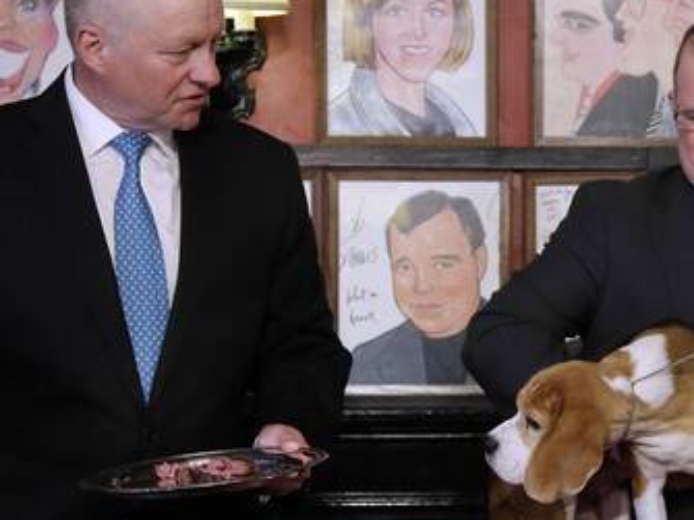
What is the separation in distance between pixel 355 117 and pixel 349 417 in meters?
0.71

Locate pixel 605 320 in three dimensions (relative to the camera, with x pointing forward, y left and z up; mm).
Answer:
(2536, -402, -93)

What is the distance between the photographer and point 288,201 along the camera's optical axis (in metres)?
2.66

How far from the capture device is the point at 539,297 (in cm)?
252

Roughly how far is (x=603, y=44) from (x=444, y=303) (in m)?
0.73

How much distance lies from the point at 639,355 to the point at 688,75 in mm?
425

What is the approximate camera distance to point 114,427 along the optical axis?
2411 mm

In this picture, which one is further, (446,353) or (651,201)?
(446,353)

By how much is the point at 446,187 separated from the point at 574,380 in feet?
5.60

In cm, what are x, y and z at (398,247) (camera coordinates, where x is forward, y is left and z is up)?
(391, -12, 3)

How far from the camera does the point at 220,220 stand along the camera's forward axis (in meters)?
2.54

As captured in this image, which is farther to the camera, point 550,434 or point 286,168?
point 286,168

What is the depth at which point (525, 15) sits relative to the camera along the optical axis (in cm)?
393

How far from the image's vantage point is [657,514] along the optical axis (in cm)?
230

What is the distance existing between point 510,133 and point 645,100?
33 cm

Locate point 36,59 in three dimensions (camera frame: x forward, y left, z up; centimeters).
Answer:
(385, 73, 47)

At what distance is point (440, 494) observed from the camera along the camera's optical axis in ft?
12.6

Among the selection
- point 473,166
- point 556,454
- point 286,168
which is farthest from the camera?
point 473,166

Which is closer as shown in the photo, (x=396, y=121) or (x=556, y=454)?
(x=556, y=454)

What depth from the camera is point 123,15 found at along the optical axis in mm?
2423

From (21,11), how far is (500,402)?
6.13ft

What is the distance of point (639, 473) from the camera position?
7.59 ft

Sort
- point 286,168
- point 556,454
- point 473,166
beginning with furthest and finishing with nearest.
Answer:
point 473,166 > point 286,168 > point 556,454
